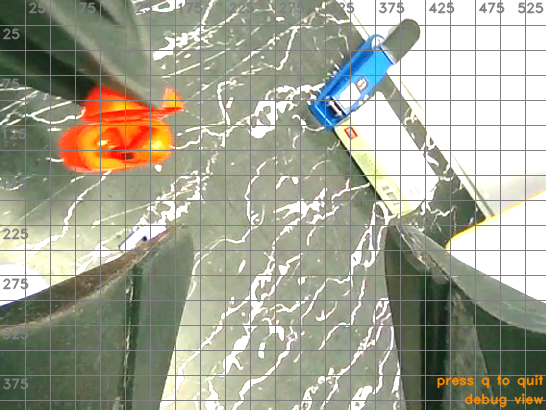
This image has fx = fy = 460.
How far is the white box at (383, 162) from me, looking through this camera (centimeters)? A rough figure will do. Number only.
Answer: 44
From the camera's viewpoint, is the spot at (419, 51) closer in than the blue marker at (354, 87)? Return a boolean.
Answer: False
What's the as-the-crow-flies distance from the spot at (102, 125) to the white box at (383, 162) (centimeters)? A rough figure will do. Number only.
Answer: 30
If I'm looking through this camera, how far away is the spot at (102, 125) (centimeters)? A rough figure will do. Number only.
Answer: 20
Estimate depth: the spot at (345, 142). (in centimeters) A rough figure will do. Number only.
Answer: 46
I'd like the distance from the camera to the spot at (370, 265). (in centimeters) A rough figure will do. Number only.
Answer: 46
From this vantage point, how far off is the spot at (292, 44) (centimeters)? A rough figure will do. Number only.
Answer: 45
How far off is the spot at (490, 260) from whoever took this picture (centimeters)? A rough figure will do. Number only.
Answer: 48
